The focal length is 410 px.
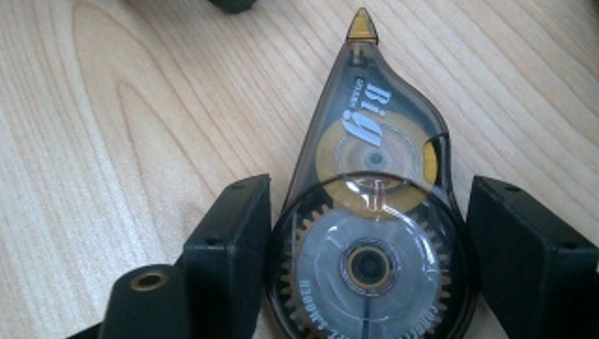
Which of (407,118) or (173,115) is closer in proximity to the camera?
(407,118)

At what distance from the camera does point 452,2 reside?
13.9 centimetres

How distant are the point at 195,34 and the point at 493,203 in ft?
0.353

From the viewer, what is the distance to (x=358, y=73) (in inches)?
3.82

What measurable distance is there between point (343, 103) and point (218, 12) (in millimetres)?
72

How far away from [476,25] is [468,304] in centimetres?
9.7

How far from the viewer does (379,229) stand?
0.268 feet

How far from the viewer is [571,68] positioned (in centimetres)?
12.5

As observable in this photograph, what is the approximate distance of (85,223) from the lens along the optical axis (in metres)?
0.115

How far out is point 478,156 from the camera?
11.5 centimetres

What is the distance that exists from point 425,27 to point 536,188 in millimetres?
63

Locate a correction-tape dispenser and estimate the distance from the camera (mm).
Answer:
(367,248), 81 mm

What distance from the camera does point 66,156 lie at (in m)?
0.124

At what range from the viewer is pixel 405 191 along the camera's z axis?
83mm

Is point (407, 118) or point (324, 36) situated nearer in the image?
point (407, 118)

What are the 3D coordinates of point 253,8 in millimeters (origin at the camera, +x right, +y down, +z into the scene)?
(-15, -55, 143)

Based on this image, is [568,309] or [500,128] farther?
[500,128]

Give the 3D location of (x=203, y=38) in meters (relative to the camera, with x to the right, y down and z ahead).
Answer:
(-0.031, -0.043, 0.139)
